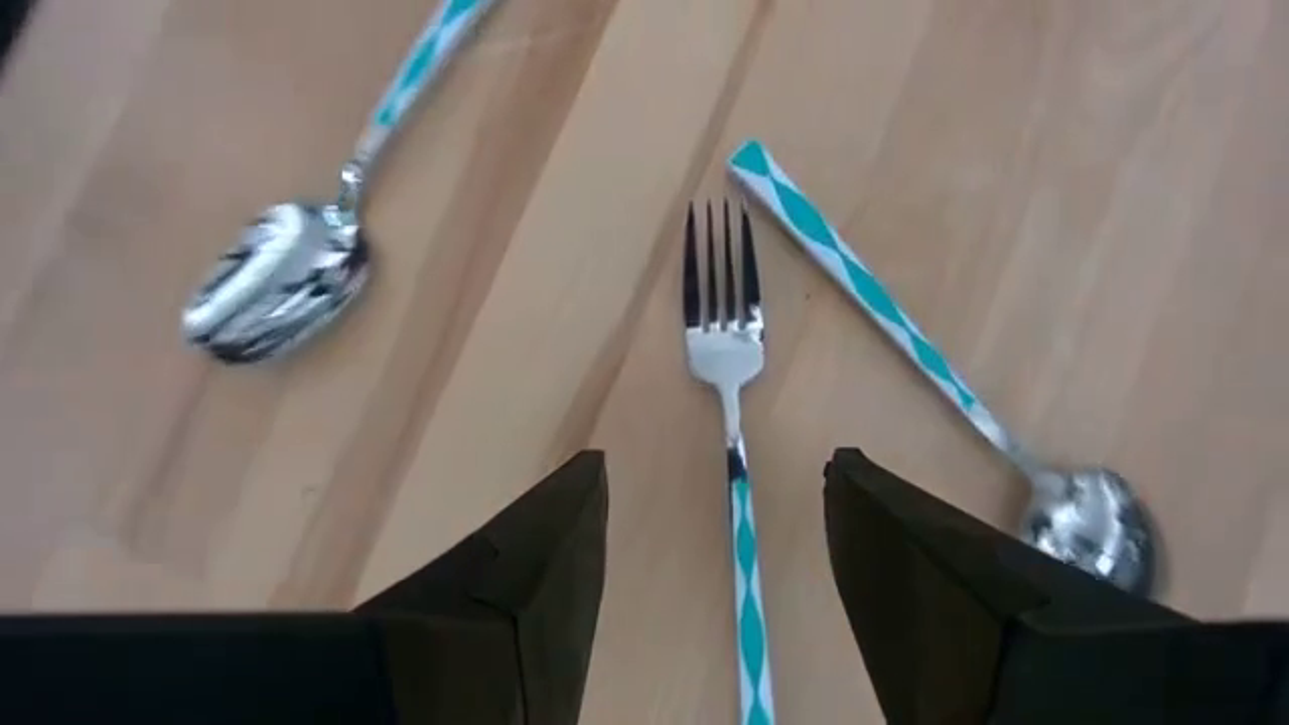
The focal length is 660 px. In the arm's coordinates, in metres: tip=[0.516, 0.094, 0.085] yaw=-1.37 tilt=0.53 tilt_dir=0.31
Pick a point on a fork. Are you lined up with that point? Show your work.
Fork: pixel (730, 436)
Where the gripper would land: (702, 476)
Error right in the image ≈ 0.007 m
Error up in the image ≈ 0.012 m
Image right, in the arm's axes = (cos(yaw), sin(yaw)) = (cos(-1.37), sin(-1.37)) = (0.199, -0.980)
Image up, in the arm's axes = (-sin(yaw), cos(yaw)) = (0.980, 0.199)
Move = error right × image right + error up × image up = 0.007 × (0.199, -0.980) + 0.012 × (0.980, 0.199) = (0.013, -0.004) m
Target = tip + move = (0.516, 0.094) + (0.013, -0.004) = (0.529, 0.090) m
Length of the move = √(0.013² + (-0.004)²) = 0.014 m
Lined up (within 0.02 m)? 0.014 < 0.02, so yes
